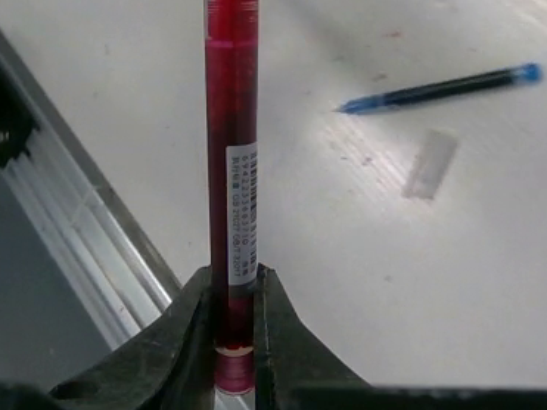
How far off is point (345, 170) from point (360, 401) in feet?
1.142

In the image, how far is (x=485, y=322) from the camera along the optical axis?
0.334 meters

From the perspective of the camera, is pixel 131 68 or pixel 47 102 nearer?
pixel 131 68

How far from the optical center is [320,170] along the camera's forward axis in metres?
0.388

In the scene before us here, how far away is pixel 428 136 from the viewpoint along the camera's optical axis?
347mm

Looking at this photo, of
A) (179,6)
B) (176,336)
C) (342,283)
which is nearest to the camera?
(176,336)

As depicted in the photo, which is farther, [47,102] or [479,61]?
[47,102]

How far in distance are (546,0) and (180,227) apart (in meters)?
0.294

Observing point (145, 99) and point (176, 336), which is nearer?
point (176, 336)

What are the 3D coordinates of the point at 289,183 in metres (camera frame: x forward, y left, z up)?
(0.402, -0.011, 0.015)

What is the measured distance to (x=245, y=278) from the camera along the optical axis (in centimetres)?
12.0

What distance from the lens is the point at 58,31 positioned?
53.6 cm

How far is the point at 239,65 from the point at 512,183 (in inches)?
10.28

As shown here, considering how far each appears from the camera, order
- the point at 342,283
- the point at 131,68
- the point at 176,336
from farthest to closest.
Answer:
the point at 131,68 > the point at 342,283 > the point at 176,336

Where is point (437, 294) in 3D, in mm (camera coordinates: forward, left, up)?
(348, -98, -53)

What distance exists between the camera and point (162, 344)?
94mm

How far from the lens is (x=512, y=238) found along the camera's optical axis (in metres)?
0.324

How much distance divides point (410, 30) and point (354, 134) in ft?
0.234

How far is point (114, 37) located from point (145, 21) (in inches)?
1.53

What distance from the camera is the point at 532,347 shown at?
1.051 feet

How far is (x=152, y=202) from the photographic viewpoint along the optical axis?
0.477m

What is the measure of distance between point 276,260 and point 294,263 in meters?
0.015

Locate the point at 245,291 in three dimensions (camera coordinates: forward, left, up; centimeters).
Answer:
(12.3, 0.6, -1.8)
